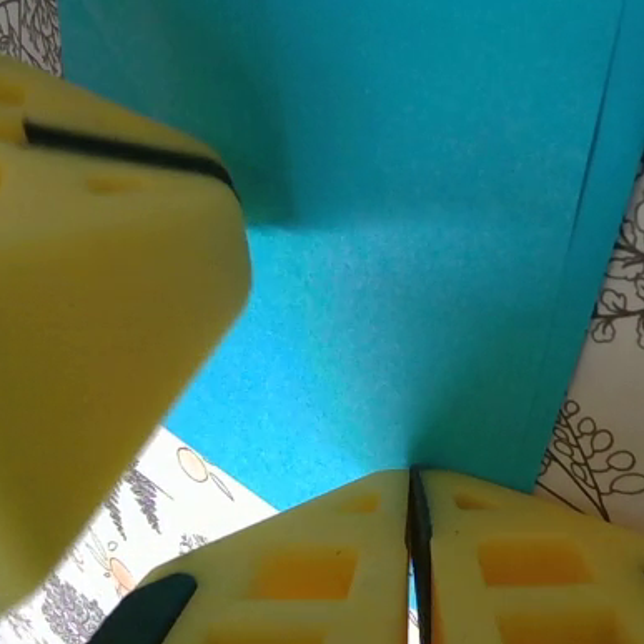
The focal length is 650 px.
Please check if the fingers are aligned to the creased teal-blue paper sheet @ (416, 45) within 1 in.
no
